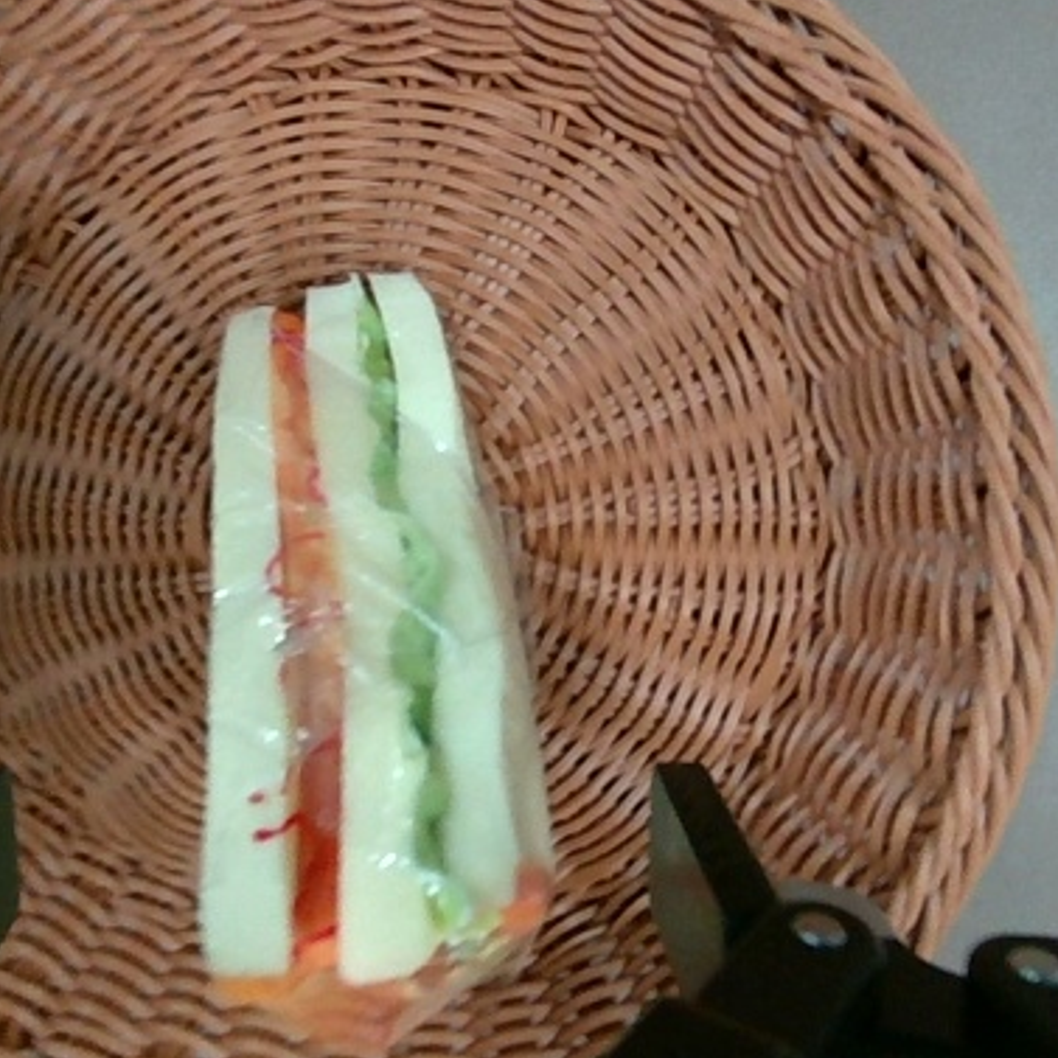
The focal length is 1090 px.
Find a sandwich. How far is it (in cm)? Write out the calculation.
Position in the image: (366, 658)
Endpoints: (211, 659), (523, 659)
Apparent size = 523 − 211 = 312 px
Actual size ≈ 5.1 cm
Distance from the camera = focal length × actual size / apparent size = 1090 × 5.1 / 312 = 17.8 cm
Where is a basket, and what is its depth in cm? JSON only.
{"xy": [775, 352], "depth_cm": 25.3}
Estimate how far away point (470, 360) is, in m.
0.257
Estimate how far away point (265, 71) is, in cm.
26.0
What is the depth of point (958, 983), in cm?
10.4
